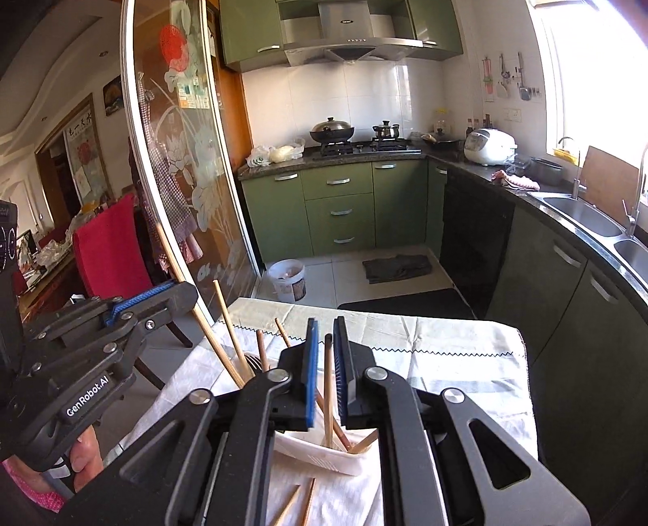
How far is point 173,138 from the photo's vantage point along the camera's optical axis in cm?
79.8

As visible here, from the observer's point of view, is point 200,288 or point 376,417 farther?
point 200,288

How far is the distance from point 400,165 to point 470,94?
2.957ft

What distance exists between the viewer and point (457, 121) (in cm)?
154.2

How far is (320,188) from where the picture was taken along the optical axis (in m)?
1.58

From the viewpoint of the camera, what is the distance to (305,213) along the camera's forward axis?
167.5 cm

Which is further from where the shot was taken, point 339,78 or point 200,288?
point 339,78

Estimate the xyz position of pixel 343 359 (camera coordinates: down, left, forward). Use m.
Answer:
(0.034, -0.008, 0.087)

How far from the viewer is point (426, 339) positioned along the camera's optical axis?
381mm

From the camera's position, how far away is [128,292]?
864 millimetres

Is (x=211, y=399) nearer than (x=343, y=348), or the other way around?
(x=211, y=399)

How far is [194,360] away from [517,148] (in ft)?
6.02

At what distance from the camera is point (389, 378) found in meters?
0.08

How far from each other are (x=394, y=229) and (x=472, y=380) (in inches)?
61.21

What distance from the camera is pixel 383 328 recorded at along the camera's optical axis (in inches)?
16.55

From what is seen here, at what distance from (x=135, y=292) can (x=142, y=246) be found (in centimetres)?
39.4

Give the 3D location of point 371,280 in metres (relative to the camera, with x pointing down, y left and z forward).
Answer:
(0.088, -0.336, 1.675)
